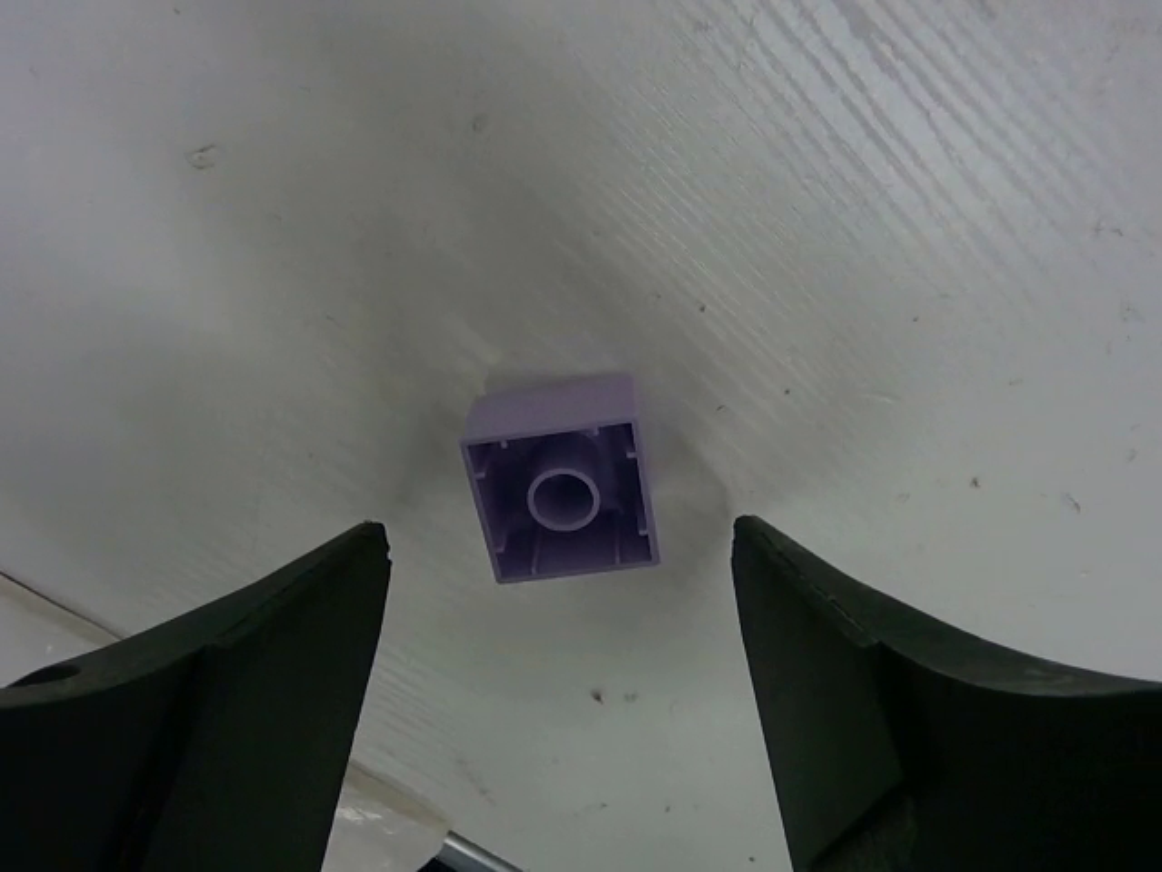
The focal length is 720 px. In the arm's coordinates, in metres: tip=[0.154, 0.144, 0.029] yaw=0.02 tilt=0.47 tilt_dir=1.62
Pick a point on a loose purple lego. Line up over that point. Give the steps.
Loose purple lego: at (560, 476)
Where the gripper would land: (559, 534)
Error right in the picture ≈ 0.001 m
Error up in the picture ≈ 0.016 m
Picture right, in the arm's axes = (cos(yaw), sin(yaw)) = (cos(0.02), sin(0.02)) = (1.000, 0.020)
Picture up, in the arm's axes = (-sin(yaw), cos(yaw)) = (-0.020, 1.000)
Move = error right · picture right + error up · picture up = 0.001 · (1.000, 0.020) + 0.016 · (-0.020, 1.000) = (0.001, 0.016) m
Goal = tip + move = (0.154, 0.144) + (0.001, 0.016) = (0.155, 0.160) m
Distance to move = √(0.001² + 0.016²) = 0.016 m
Lined up before moving (within 0.02 m)? 0.016 < 0.02, so yes
